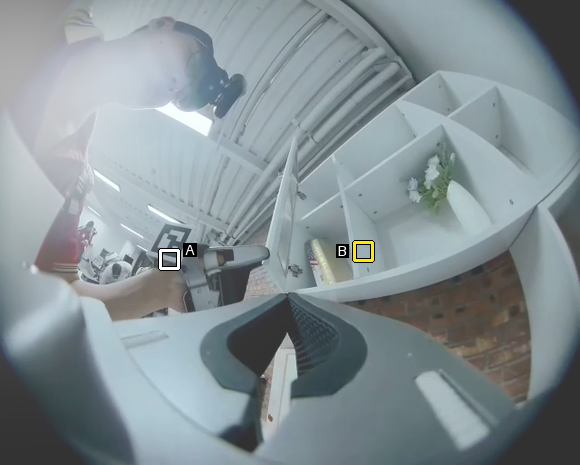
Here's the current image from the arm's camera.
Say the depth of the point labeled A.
148 mm
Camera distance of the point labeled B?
352 mm
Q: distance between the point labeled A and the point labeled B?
418 mm
